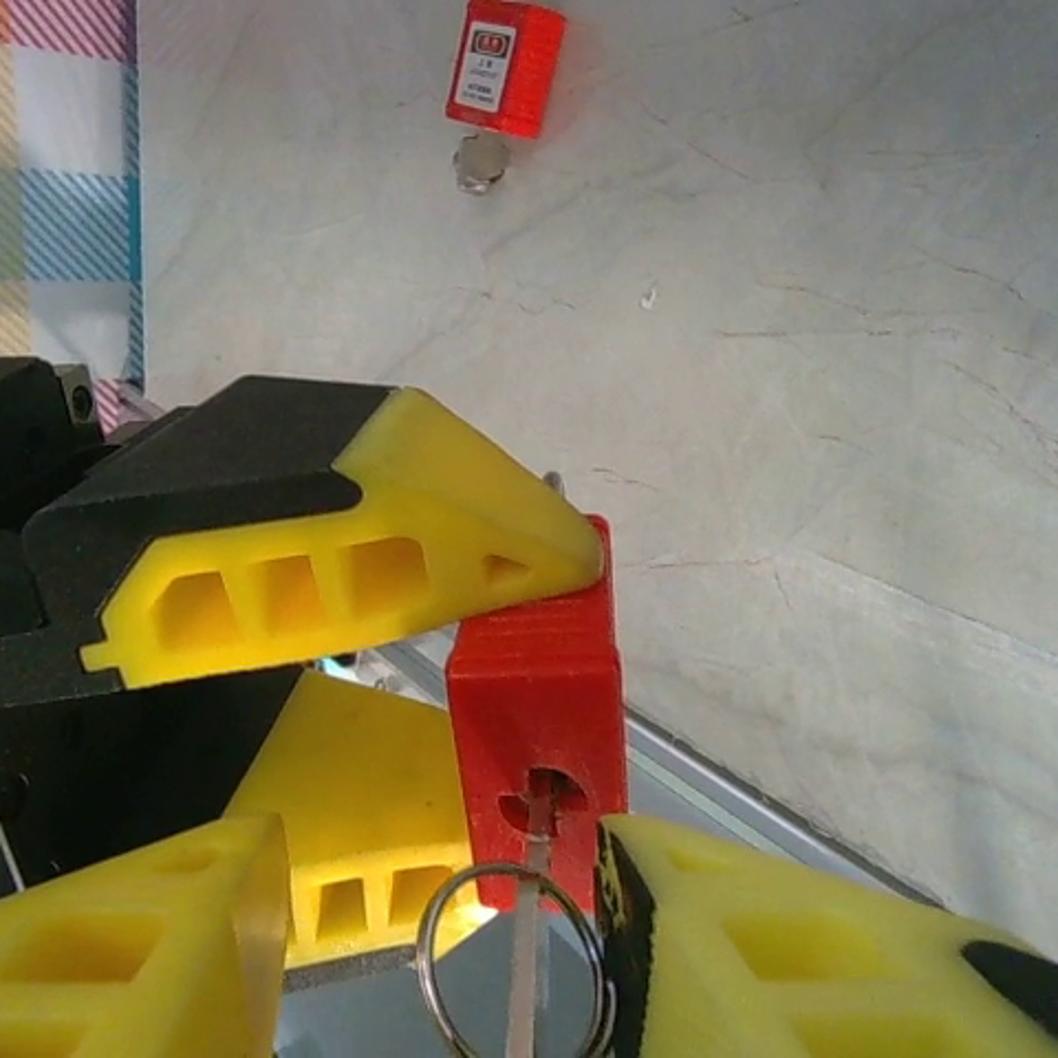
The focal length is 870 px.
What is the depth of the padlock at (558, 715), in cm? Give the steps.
Actual size: about 2.0 cm
Endpoints: (450, 724), (623, 710)
Size in pixels = sqrt((623 - 450)^2 + (724 - 710)^2) = 174 px
Distance from the camera = focal length * actual size / size in pixels = 870 * 2.0 / 174 = 10.0 cm
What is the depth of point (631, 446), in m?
0.34
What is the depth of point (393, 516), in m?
0.10
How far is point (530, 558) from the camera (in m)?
0.11
